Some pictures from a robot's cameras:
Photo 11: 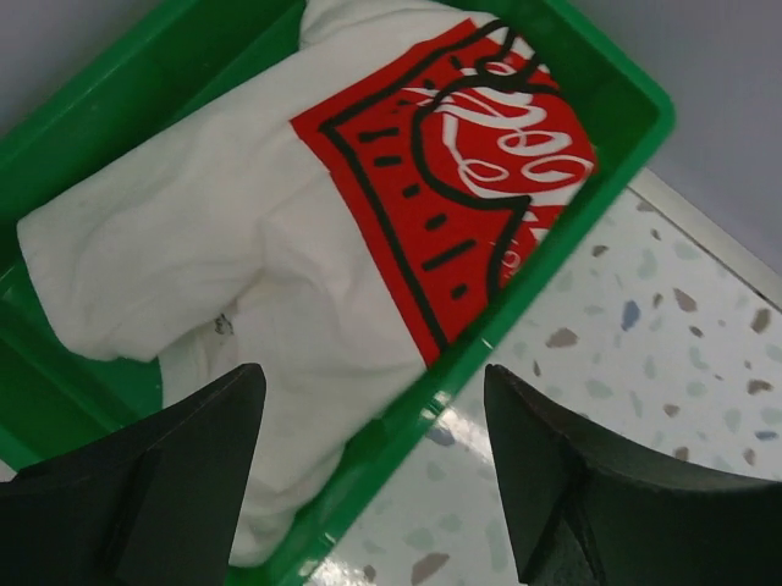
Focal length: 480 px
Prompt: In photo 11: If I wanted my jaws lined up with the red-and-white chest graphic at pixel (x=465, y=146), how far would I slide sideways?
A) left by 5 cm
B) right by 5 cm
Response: B

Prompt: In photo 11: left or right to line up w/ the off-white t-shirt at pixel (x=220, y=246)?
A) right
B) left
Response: B

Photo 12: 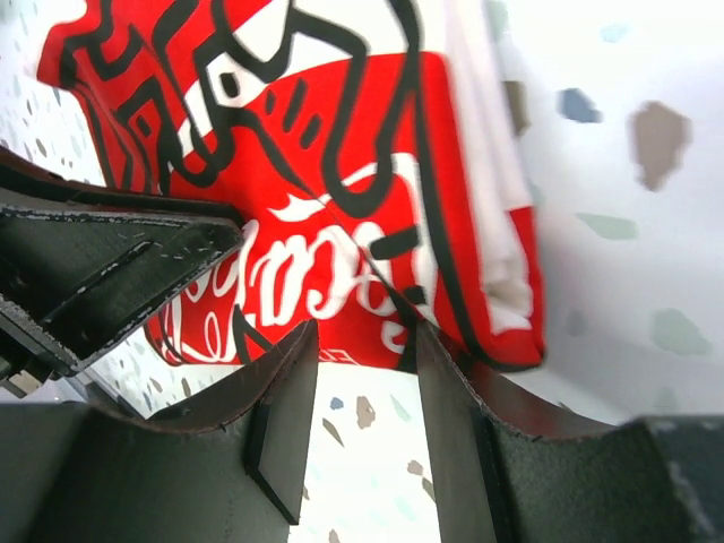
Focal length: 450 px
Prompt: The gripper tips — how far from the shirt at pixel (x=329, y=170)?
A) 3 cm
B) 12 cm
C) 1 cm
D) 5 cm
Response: D

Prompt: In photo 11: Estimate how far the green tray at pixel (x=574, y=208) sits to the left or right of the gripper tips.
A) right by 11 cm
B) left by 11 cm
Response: A

